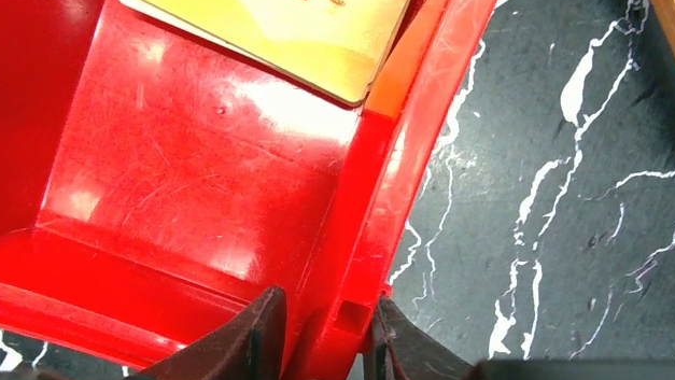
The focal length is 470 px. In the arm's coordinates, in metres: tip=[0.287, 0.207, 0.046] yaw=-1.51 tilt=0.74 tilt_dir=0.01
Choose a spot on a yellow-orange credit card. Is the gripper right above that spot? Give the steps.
Yellow-orange credit card: at (311, 25)
Going straight down, the gripper lands at: (320, 295)
Error right in the picture ≈ -0.002 m
Error up in the picture ≈ 0.085 m
Picture right, in the arm's axes = (cos(yaw), sin(yaw)) = (cos(-1.51), sin(-1.51)) = (0.061, -0.998)
Picture up, in the arm's axes = (-sin(yaw), cos(yaw)) = (0.998, 0.061)
Move = error right × picture right + error up × picture up = -0.002 × (0.061, -0.998) + 0.085 × (0.998, 0.061) = (0.085, 0.007) m
Target = tip + move = (0.287, 0.207) + (0.085, 0.007) = (0.372, 0.214) m
Length of the move = √(0.085² + 0.007²) = 0.085 m
Lined up (within 0.02 m)? 0.085 ≥ 0.02, so no
